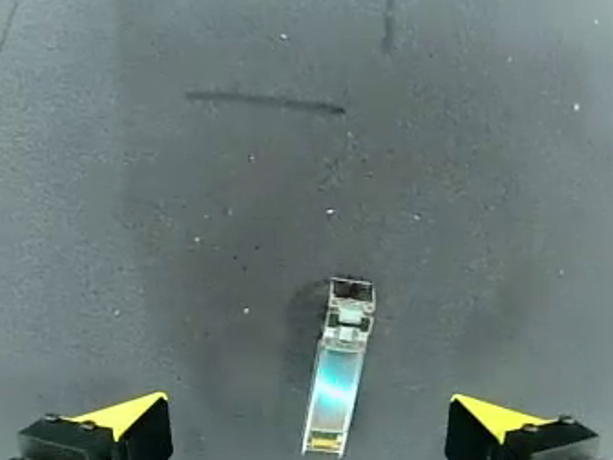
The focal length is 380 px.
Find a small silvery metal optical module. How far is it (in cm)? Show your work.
Pixel: (338, 364)
Endpoints: (313, 363), (362, 372)
Size in the image = √((362 − 313)² + (372 − 363)²) = 50 px
True size ≈ 1.5 cm
Distance = focal length × true size ÷ size in the image = 380 × 1.5 ÷ 50 = 11.4 cm
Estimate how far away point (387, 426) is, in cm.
12.3
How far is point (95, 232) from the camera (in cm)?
11.6
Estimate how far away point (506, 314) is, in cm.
12.2
